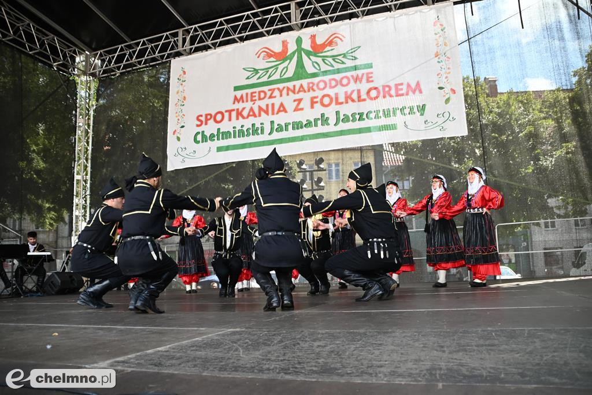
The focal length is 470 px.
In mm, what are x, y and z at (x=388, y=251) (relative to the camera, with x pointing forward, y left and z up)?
(4734, -926, -543)

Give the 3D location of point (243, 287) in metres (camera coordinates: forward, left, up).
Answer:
(8.89, 0.98, -1.68)

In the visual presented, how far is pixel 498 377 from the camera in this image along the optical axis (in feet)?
5.05

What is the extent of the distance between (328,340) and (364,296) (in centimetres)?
245

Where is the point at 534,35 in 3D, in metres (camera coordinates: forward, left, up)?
(8.36, -4.20, 2.85)

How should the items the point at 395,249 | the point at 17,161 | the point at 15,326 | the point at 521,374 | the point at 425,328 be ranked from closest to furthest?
the point at 521,374
the point at 425,328
the point at 15,326
the point at 395,249
the point at 17,161

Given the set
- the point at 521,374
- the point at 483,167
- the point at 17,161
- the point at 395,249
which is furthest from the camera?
the point at 17,161

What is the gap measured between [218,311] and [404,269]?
364 cm

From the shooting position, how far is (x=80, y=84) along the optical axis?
430 inches

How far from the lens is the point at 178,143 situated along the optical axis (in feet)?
33.4

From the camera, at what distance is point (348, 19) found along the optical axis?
919cm

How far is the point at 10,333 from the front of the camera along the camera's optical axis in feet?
10.5

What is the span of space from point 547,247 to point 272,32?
6681 mm

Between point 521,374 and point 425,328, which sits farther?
point 425,328

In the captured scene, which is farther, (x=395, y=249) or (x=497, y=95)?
(x=497, y=95)

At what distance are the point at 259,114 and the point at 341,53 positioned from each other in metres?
1.99

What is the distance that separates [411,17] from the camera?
8688 millimetres

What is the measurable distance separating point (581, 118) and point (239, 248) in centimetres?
606

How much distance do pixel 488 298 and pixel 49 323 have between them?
3.70 meters

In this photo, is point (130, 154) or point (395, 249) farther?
point (130, 154)

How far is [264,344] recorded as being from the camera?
2270mm

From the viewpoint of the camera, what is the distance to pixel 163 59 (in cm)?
1059

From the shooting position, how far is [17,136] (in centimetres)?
990
